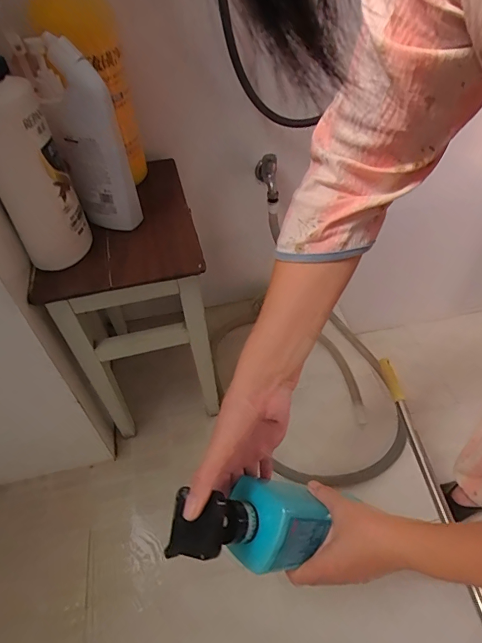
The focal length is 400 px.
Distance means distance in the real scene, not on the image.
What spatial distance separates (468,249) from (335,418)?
83.0 centimetres

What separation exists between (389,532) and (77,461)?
61.3cm

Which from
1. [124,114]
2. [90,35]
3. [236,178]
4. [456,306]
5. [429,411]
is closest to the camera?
[90,35]

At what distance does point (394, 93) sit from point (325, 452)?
0.63 meters

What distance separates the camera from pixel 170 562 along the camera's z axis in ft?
2.20

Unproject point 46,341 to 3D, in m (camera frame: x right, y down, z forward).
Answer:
(-0.271, 0.028, 0.558)

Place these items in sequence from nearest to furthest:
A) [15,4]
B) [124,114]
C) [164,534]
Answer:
1. [15,4]
2. [124,114]
3. [164,534]

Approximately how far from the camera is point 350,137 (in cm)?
33.1

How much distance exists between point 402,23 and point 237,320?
0.76m

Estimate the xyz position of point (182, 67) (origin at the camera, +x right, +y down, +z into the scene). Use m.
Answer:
(-0.100, -0.439, 0.691)

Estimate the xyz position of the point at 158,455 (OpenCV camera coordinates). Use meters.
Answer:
(-0.156, 0.253, 0.756)

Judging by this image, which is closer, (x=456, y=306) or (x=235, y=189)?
(x=235, y=189)

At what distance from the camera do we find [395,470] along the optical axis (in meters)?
0.73

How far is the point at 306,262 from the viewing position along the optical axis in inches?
14.30

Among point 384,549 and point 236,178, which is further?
point 236,178

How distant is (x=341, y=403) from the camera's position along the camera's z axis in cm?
82.1

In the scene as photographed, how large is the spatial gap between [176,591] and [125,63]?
2.678ft

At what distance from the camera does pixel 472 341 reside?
3.988ft

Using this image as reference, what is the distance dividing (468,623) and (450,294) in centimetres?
93.2

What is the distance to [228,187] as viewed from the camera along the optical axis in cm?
86.3

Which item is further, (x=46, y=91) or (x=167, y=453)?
(x=167, y=453)

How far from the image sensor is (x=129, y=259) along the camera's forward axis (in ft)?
1.78

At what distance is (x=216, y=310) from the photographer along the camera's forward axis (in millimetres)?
961
